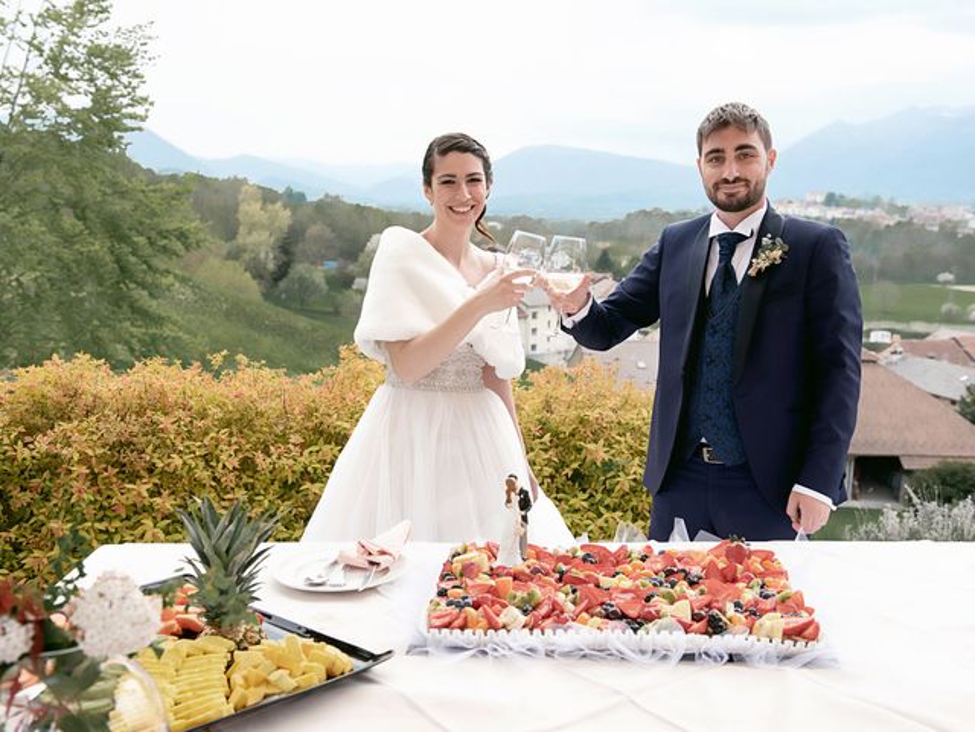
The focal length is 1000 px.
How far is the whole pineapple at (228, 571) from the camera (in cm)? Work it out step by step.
Opposite edges: (238, 499), (238, 645)
Actual size ≈ 25.1 cm
Apparent size = 645 − 499 = 146 px
Distance from the camera = focal length × actual size ÷ apparent size = 1000 × 25.1 ÷ 146 = 171.9 cm
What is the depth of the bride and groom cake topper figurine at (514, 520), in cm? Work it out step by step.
Opposite edges: (515, 474), (507, 567)
Actual size ≈ 19.1 cm
Apparent size = √((515 − 507)² + (567 − 474)²) = 93 px
Distance from the camera = focal length × actual size ÷ apparent size = 1000 × 19.1 ÷ 93 = 205.4 cm
